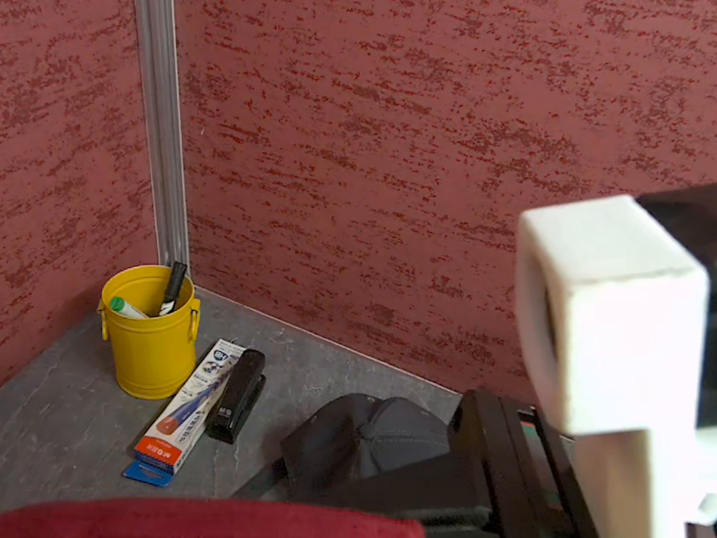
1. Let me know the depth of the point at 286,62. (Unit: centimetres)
It's about 64.4 centimetres away.
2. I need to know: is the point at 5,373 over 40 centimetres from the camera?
Yes
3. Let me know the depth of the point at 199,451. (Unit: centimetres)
About 57.2 centimetres from the camera.
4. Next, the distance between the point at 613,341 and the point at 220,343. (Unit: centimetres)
Close to 64.2 centimetres.
